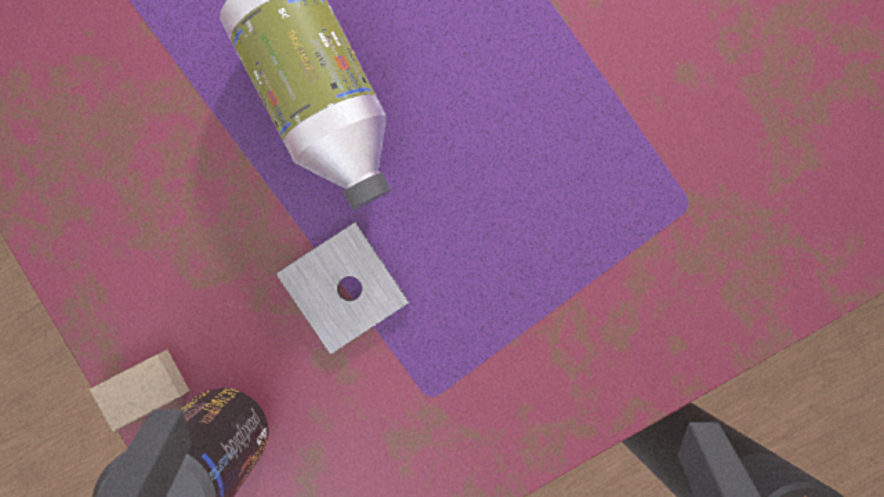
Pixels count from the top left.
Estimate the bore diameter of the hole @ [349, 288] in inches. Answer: 0.7
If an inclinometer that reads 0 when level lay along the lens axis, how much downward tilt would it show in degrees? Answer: 87
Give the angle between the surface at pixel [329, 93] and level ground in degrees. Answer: 14
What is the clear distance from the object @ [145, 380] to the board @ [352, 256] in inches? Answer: 3.9
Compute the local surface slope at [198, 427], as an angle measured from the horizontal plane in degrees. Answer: 90
